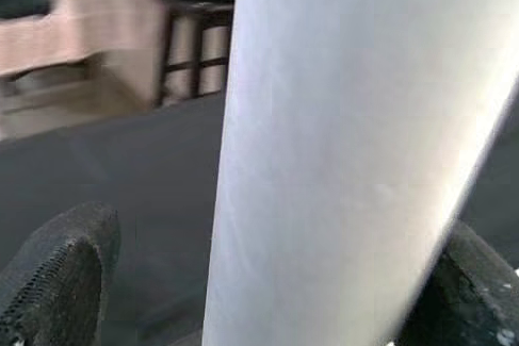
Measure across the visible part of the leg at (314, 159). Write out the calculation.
Physical size ≈ 3.6 cm
Edge pixels: (222, 147), (472, 182)
Size in the image = √((472 − 222)² + (182 − 147)²) = 252 px
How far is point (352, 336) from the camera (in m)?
0.068
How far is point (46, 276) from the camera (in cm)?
6.9
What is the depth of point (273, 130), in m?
0.056
